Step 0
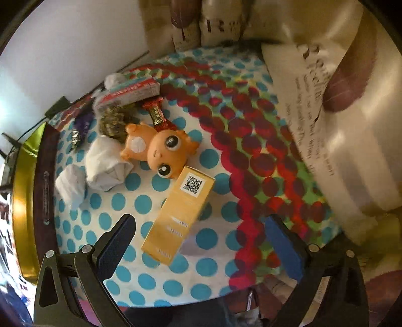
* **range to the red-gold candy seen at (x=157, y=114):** 19.6 cm
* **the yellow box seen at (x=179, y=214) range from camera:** 12.3 cm
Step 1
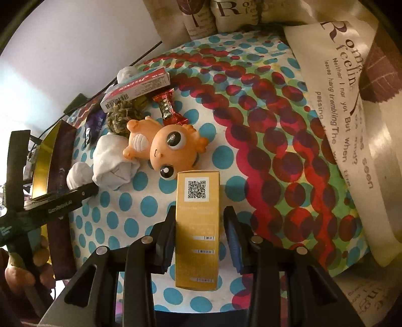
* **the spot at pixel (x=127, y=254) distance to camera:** 6.2 cm
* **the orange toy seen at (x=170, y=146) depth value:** 12.8 cm
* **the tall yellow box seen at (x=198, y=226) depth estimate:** 9.3 cm
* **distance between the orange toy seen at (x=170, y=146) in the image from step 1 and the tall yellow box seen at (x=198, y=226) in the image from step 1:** 7.0 cm
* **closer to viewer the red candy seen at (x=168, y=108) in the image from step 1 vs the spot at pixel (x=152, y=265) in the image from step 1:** The spot at pixel (x=152, y=265) in the image from step 1
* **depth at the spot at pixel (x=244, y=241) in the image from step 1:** 7.6 cm
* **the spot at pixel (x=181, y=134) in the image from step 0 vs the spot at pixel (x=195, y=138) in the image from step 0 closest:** The spot at pixel (x=181, y=134) in the image from step 0
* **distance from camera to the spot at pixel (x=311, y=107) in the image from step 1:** 14.5 cm
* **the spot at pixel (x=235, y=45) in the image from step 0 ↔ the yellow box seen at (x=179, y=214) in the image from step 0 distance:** 39.3 cm
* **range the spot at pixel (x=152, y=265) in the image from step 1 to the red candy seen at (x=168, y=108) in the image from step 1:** 16.5 cm
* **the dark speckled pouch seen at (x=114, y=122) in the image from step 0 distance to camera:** 17.1 cm
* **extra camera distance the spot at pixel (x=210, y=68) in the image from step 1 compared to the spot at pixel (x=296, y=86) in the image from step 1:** 4.5 cm
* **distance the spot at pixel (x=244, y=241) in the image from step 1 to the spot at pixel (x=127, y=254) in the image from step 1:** 6.1 cm
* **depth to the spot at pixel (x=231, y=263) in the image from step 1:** 12.7 cm
